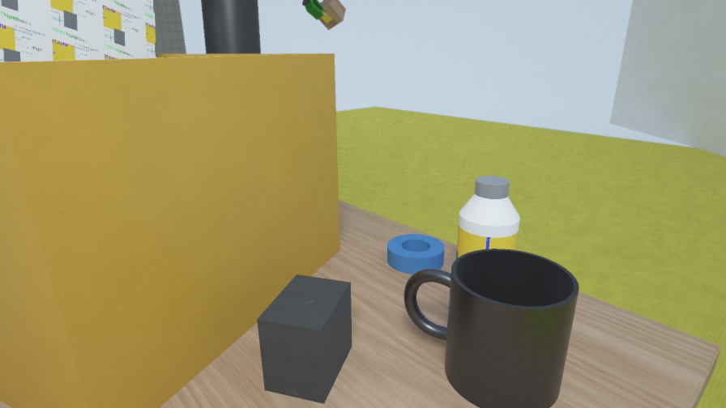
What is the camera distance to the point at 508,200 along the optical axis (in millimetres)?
389

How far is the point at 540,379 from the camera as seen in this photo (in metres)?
0.268

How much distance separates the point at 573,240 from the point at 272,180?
1.961 m

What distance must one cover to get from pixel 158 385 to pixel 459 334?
0.201 m

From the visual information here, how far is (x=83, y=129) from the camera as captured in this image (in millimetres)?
216

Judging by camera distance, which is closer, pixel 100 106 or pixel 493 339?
pixel 100 106

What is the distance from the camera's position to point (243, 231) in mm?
341

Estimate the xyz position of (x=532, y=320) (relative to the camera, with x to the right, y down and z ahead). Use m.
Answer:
(0.100, 0.068, 0.252)

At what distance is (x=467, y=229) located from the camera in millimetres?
392

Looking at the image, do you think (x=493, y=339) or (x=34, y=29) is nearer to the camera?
(x=493, y=339)

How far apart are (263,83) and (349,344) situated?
0.708 feet

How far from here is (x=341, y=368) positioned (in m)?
0.320

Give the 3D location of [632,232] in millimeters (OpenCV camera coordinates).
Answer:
(1311, 140, 2088)

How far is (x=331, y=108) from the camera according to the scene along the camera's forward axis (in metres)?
0.443

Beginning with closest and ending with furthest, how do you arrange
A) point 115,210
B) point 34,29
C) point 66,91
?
point 66,91 < point 115,210 < point 34,29

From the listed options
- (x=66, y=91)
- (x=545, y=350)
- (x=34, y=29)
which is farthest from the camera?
(x=34, y=29)

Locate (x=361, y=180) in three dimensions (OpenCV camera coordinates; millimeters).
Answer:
(-8, -158, 2937)

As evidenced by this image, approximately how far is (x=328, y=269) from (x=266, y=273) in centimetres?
9.8

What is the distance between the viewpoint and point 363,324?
371mm

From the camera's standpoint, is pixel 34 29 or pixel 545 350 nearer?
pixel 545 350

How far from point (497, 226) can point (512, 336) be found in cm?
13.7

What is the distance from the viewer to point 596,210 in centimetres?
238.1

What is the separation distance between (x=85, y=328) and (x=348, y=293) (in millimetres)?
165
